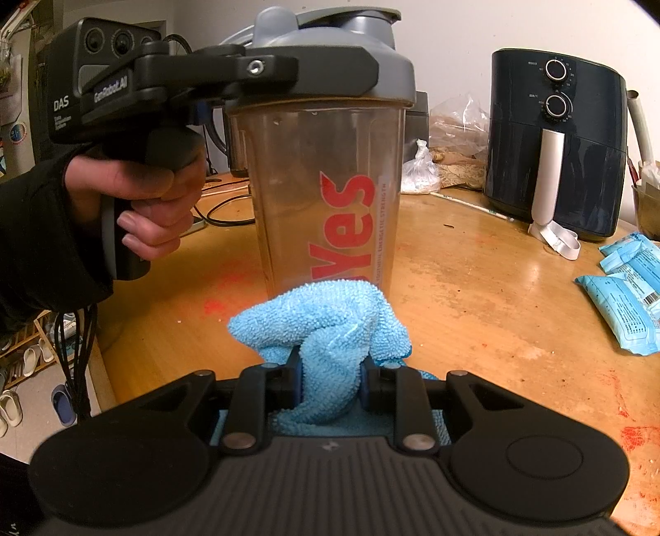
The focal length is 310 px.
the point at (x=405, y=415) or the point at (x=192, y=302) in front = point at (x=405, y=415)
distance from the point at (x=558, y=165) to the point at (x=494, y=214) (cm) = 15.5
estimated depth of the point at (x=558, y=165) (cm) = 29.3
